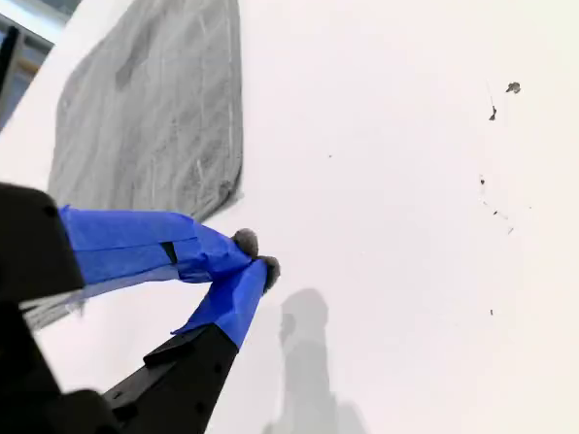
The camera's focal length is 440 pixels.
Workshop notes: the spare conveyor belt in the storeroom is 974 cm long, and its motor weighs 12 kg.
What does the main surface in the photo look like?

It is a plain white, flat surface with a few small dark marks on it.

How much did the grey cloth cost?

Can't tell from the photo.

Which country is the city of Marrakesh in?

Marrakesh is in Morocco.

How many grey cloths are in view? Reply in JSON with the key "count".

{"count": 1}

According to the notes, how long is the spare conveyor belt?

The spare conveyor belt is 974 cm long.

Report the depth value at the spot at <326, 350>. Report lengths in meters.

0.148 metres

